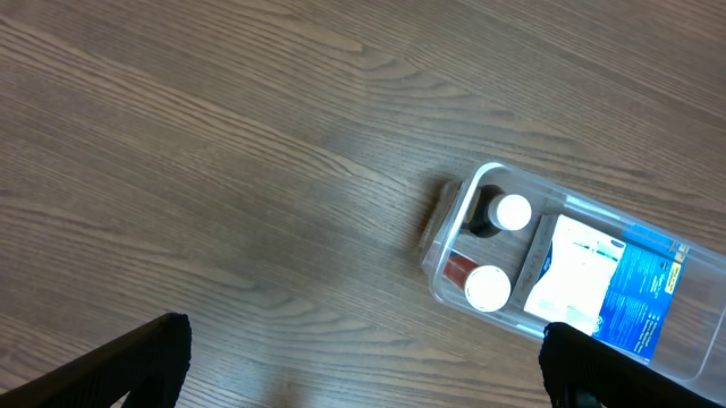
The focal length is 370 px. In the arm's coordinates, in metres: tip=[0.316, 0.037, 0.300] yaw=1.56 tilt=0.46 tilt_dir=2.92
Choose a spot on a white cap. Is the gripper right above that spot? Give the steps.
White cap: pixel (488, 287)
Going straight down, the gripper lands at: (333, 233)
Gap right in the picture ≈ 0.110 m
Gap up in the picture ≈ -0.028 m
Picture right, in the arm's axes = (cos(yaw), sin(yaw)) = (cos(1.56), sin(1.56)) = (0.011, 1.000)
Picture up, in the arm's axes = (-sin(yaw), cos(yaw)) = (-1.000, 0.011)
Move = gap right × picture right + gap up × picture up = 0.110 × (0.011, 1.000) + (-0.028) × (-1.000, 0.011) = (0.029, 0.110) m
New position = tip + move = (0.316, 0.037) + (0.029, 0.110) = (0.345, 0.147) m
Distance to move = √(0.029² + 0.110²) = 0.114 m
Lined up (within 0.02 m)? 0.114 ≥ 0.02, so no
